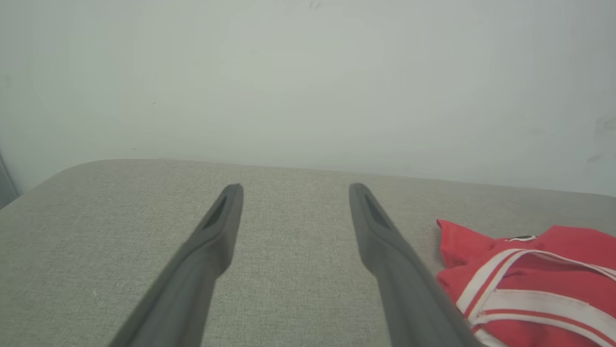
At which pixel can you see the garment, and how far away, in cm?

x=560, y=292, 19.4 cm

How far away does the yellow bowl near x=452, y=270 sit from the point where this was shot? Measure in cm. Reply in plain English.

I don't see a yellow bowl.

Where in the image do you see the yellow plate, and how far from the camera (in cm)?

I can't spot any yellow plate.

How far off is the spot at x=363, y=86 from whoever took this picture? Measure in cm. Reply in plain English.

Depth: 54.4 cm.

